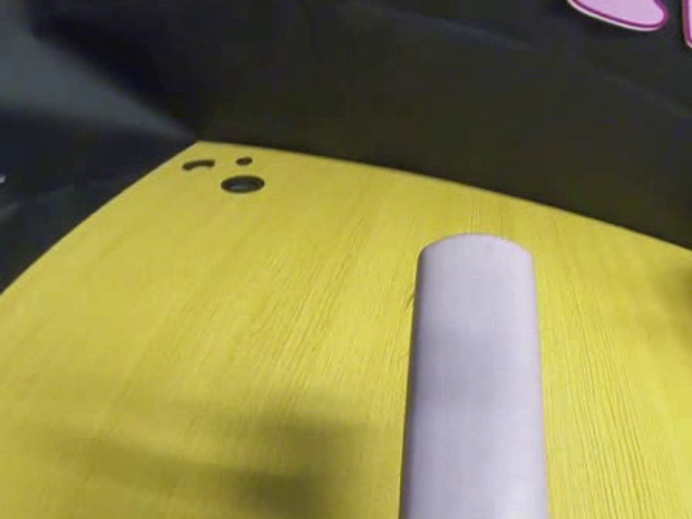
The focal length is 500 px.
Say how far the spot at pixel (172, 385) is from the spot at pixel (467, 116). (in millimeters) 477
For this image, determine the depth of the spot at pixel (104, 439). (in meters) 0.278
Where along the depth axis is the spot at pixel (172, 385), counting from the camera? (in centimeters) 32.4
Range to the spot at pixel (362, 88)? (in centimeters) 59.4
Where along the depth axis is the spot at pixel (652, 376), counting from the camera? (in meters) 0.359
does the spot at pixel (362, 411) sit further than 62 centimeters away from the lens nope
